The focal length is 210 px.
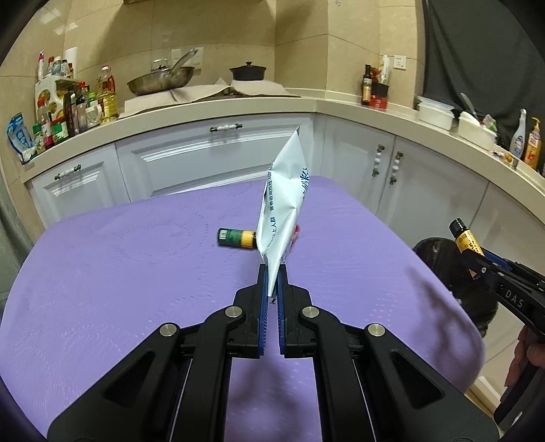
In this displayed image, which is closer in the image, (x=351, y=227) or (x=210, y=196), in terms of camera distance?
(x=351, y=227)

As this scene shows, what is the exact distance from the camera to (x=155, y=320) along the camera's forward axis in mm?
190

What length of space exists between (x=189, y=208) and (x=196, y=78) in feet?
3.328

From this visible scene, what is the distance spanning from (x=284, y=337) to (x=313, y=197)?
366 millimetres

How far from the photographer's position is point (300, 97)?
2.575ft

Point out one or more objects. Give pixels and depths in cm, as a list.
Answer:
- white foil sachet [284,201]: 13.8 cm

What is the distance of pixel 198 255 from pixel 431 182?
65.0 centimetres

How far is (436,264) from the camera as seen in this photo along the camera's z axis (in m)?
0.422

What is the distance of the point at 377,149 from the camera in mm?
615

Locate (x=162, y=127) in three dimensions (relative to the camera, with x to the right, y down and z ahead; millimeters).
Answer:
(-361, -302, 568)

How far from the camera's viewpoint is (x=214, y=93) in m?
0.630

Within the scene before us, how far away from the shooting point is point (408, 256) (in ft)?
0.919

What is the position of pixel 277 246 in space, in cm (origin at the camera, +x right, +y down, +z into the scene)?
(0.2, 1.6, 12.6)

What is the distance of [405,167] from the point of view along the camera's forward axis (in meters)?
0.574

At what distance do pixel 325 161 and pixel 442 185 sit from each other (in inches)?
21.03

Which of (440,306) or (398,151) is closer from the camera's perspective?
(440,306)

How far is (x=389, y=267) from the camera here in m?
0.262

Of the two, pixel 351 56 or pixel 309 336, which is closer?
pixel 309 336
